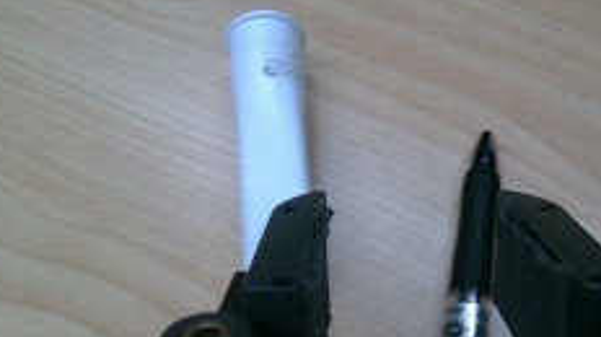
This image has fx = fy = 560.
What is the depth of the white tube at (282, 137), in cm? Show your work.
Actual size ≈ 1.9 cm
Edges: (240, 140), (307, 136)
Size in pixels = √((307 − 240)² + (140 − 136)²) = 67 px
Depth = focal length × actual size / size in pixels = 560 × 1.9 / 67 = 15.9 cm
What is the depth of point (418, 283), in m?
0.160
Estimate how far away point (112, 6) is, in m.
0.214
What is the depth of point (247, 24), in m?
0.175
